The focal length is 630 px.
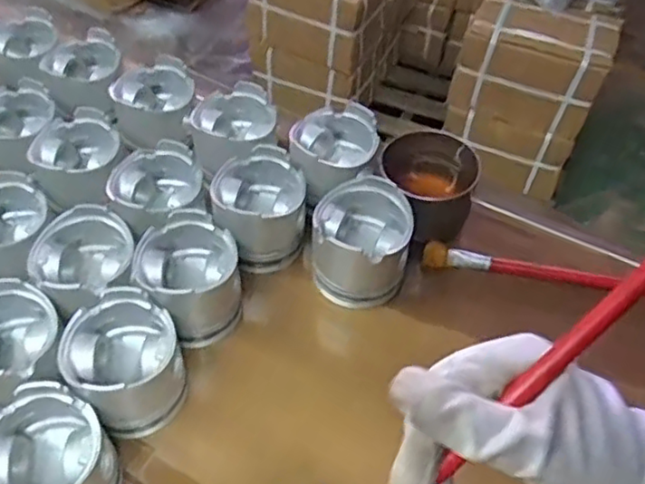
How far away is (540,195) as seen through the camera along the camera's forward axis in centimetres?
182.5

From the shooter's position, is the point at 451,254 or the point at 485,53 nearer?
the point at 451,254

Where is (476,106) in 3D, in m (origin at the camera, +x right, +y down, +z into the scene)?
(0.392, -0.347, 1.642)

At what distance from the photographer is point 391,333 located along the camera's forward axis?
0.609 metres

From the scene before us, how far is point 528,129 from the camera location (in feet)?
5.372

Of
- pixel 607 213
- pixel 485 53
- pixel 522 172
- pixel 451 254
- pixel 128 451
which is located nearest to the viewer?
pixel 128 451

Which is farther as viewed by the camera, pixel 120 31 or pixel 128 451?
pixel 120 31

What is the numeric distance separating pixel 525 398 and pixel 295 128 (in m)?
0.473

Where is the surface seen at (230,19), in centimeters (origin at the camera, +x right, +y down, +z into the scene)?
(-26.7, -64.5, 182.8)

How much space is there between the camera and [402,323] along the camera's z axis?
614mm

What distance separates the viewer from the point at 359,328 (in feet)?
2.036

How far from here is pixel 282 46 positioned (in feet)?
5.786

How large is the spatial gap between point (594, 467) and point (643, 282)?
0.255 ft

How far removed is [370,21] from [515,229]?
1078mm

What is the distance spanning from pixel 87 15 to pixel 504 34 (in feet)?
3.871

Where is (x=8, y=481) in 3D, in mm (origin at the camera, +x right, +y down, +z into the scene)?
(-226, 173, 446)

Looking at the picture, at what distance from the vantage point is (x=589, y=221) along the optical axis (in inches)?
78.20

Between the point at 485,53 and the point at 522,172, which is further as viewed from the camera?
the point at 522,172

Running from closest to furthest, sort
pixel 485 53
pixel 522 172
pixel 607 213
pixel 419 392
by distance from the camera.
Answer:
pixel 419 392 → pixel 485 53 → pixel 522 172 → pixel 607 213

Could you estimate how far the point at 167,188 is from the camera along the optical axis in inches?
26.26

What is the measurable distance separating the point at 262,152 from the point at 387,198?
132mm

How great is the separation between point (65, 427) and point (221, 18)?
1543 millimetres

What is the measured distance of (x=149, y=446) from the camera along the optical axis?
52.4 cm
